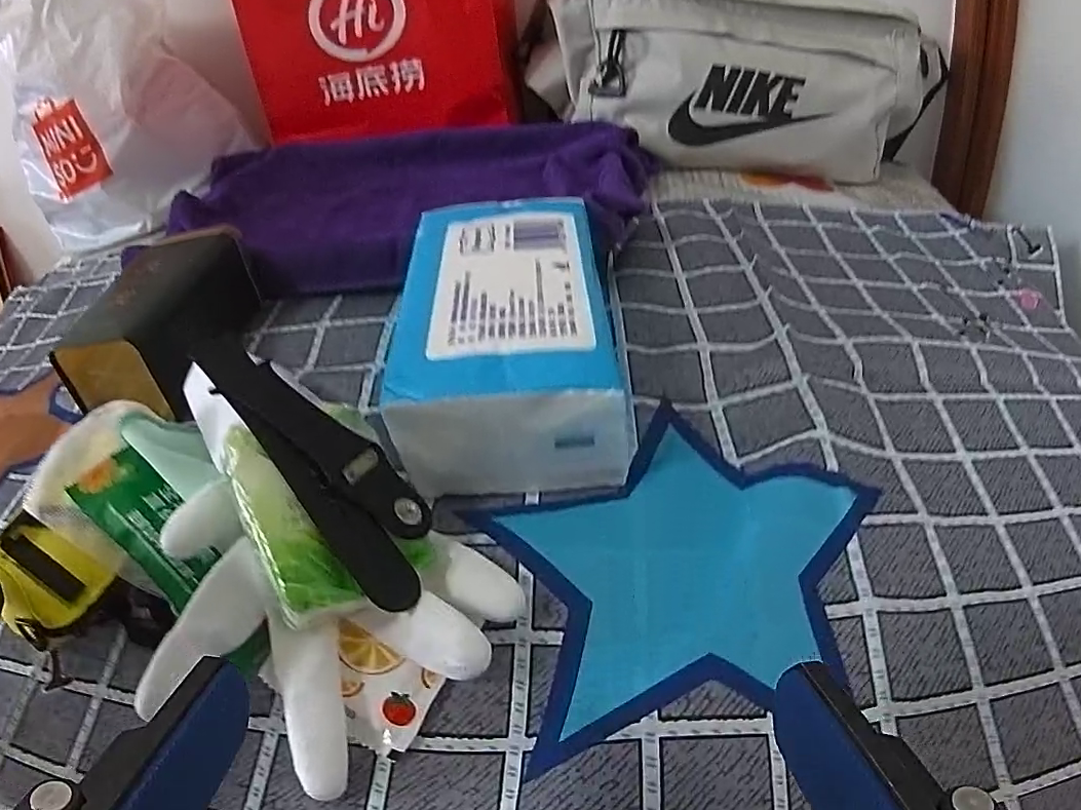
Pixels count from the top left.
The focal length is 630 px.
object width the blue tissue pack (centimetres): 9
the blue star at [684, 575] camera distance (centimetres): 22
